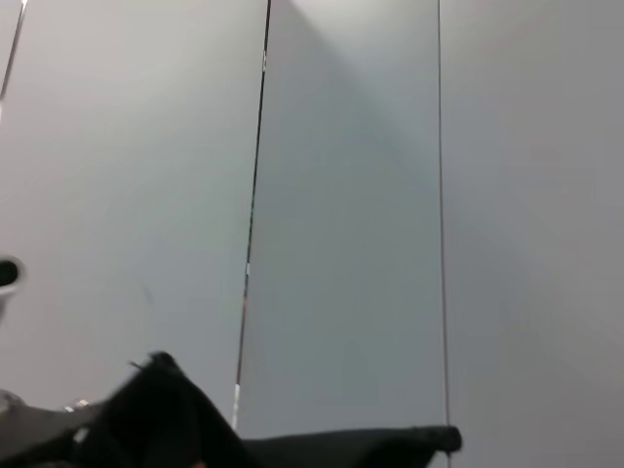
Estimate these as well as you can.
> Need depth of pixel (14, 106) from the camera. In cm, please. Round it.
79cm
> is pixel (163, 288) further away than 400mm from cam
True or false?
true
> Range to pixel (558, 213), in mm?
610mm
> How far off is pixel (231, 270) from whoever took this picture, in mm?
964mm
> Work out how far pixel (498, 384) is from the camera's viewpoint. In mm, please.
621mm
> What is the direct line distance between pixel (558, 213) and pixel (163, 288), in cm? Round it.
56cm
